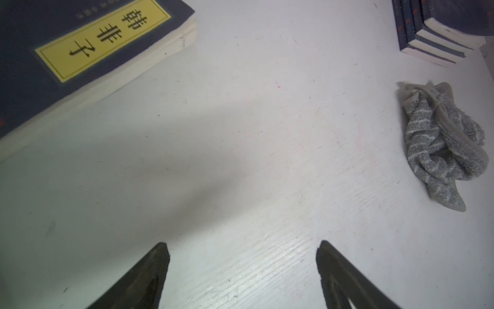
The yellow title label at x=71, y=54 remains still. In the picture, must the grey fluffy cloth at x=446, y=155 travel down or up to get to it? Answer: Up.
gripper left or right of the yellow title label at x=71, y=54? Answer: Right.
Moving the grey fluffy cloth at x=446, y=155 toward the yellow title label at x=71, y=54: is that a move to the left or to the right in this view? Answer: Left.
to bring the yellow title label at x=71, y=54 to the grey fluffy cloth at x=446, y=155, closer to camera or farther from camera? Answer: Farther.
